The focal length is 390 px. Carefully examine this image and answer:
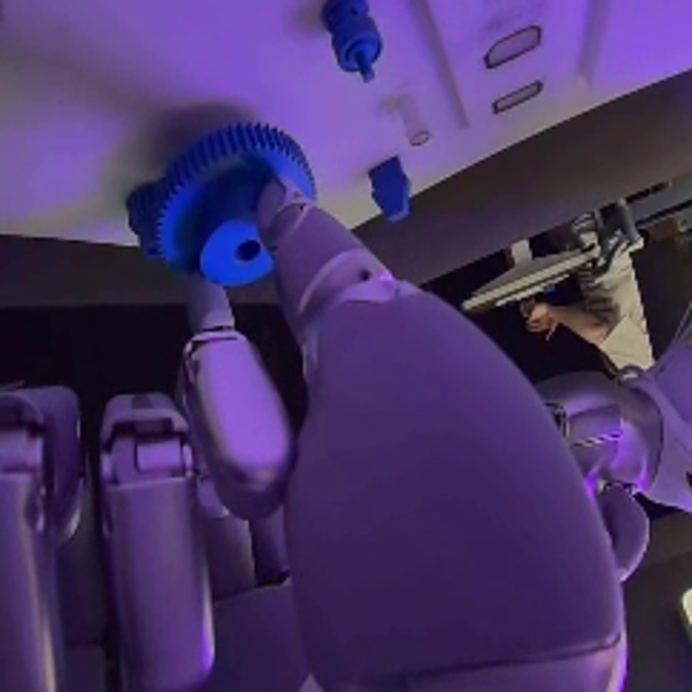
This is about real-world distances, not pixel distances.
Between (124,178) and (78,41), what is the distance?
0.06 m

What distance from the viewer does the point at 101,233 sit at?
149mm

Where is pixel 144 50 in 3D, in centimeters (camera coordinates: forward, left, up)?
(8.4, 5.3, 6.5)

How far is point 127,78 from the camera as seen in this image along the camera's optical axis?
0.09 meters

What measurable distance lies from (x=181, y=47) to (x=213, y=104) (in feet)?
0.09

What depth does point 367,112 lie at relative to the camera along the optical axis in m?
0.15

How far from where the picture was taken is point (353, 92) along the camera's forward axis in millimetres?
139

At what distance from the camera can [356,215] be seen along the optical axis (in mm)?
258

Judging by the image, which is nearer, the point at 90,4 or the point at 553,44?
the point at 90,4

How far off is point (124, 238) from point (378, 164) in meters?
0.14

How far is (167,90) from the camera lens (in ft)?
0.33

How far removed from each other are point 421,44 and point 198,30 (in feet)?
0.26

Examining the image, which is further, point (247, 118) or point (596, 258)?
point (596, 258)

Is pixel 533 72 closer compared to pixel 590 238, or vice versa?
pixel 533 72

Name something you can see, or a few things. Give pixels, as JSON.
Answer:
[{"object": "round blue toothed gear", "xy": [224, 201]}]

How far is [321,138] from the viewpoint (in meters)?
0.16

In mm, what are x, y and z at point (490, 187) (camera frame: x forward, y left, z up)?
(299, -120, 105)

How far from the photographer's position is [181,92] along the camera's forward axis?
105 mm
